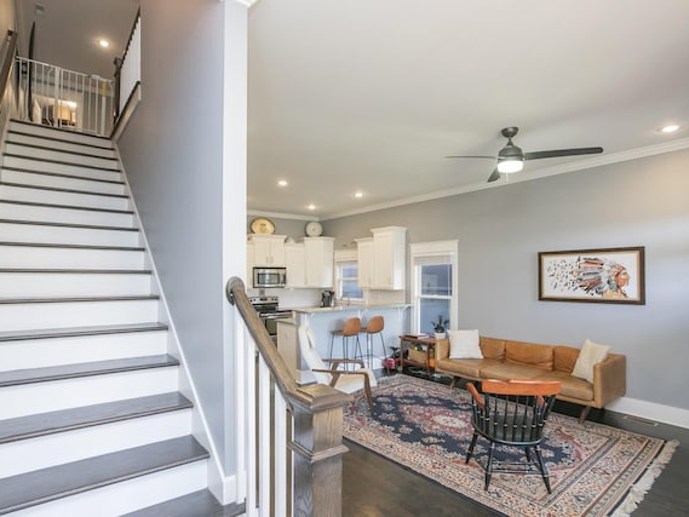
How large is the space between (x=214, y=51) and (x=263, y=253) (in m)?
5.90

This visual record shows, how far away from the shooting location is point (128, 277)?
105 inches

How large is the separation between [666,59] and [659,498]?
2.92 meters

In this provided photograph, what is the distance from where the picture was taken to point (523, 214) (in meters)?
5.22

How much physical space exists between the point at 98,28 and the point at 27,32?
1.06m

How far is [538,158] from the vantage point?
3408 mm

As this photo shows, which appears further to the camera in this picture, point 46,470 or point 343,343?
point 343,343

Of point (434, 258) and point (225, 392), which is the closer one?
point (225, 392)

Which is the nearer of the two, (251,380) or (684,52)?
(251,380)

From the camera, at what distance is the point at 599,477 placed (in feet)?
9.57

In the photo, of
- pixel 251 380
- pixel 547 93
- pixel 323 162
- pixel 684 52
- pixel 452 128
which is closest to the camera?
pixel 251 380

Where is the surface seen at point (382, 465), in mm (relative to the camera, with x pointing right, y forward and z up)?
(296, 3026, -1646)

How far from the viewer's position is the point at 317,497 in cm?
111

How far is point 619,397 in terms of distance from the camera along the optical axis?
14.2 feet

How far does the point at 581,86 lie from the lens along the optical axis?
113 inches

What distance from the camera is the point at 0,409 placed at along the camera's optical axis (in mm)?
1692

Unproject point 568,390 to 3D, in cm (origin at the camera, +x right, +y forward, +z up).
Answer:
(233, 403, -138)

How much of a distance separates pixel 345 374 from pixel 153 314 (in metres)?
2.12

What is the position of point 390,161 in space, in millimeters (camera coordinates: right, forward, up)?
(560, 4668, 1187)

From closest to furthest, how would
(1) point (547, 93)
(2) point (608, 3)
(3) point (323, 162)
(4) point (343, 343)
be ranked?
(2) point (608, 3), (1) point (547, 93), (3) point (323, 162), (4) point (343, 343)

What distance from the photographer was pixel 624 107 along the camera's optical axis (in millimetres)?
3208

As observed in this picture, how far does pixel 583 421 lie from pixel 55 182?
5561 millimetres

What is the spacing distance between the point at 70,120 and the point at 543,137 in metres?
7.33
